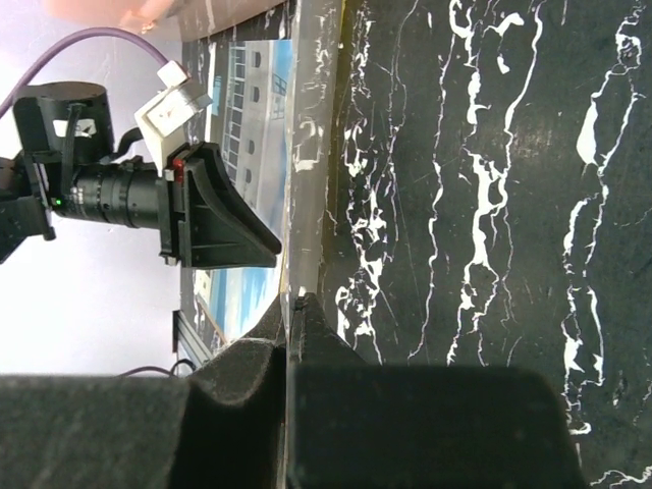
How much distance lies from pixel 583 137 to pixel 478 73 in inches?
2.93

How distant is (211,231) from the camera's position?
1.293 ft

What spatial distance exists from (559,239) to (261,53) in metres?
0.386

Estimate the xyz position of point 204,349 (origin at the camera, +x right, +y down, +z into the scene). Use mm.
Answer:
(-208, 180, 747)

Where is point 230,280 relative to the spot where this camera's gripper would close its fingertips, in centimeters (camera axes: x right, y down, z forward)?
(-12.1, 3.1, 45.7)

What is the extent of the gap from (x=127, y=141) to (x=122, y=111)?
1.544ft

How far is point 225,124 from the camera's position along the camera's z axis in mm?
596

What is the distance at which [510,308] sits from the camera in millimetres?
238

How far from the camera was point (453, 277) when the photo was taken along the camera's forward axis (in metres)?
0.271

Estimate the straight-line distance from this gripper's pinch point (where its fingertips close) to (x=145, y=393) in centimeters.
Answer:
11.8

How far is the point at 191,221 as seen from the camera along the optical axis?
0.377m

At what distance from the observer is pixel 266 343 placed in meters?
0.095

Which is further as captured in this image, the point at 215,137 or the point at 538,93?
the point at 215,137

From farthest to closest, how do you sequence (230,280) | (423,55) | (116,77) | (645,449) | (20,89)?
(116,77) → (230,280) → (20,89) → (423,55) → (645,449)

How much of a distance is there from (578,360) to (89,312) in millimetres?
833

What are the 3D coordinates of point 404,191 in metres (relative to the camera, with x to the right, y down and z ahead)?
(0.054, -0.037, 0.305)

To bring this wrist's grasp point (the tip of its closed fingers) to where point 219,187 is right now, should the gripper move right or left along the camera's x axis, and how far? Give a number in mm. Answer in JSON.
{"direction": "left", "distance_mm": 87}

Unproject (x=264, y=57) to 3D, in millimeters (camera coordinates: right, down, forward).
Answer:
(-67, -202, 476)

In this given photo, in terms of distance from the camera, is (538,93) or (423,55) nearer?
(538,93)

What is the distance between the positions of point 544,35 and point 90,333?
869 mm

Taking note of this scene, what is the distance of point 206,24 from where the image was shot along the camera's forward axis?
0.560 metres

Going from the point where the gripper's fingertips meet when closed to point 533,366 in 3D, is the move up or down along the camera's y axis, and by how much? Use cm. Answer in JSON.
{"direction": "down", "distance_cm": 4.3}

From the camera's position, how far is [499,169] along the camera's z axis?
24.1 centimetres

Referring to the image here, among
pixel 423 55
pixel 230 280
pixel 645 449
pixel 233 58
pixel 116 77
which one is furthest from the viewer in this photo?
pixel 116 77

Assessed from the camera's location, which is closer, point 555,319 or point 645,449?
point 645,449

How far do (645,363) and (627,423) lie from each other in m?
0.029

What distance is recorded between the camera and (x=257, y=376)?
0.246 ft
